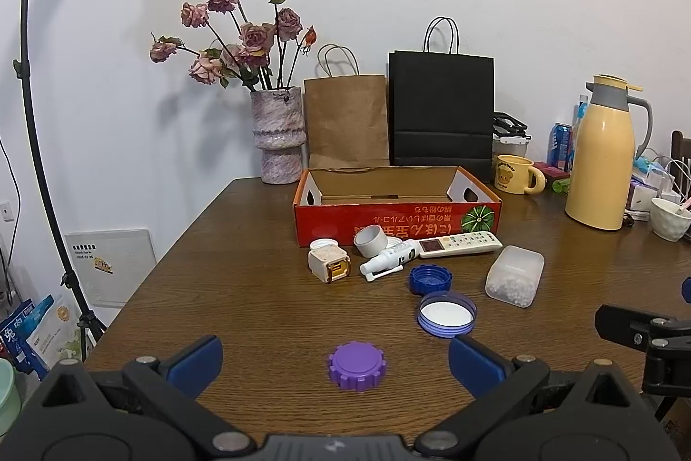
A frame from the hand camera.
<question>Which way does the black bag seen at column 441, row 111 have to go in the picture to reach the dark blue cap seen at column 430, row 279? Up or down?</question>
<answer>down</answer>
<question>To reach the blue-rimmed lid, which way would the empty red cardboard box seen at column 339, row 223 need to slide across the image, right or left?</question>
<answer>right</answer>
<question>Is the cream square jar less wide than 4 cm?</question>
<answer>no</answer>
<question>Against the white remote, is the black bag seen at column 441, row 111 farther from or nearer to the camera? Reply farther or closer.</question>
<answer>farther</answer>
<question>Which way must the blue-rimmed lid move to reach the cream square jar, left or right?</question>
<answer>left</answer>
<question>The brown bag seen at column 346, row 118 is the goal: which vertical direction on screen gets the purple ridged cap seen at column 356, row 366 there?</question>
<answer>up</answer>
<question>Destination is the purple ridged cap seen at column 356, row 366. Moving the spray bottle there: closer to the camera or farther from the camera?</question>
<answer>closer</answer>
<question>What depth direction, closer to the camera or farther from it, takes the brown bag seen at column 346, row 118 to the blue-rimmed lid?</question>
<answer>closer</answer>
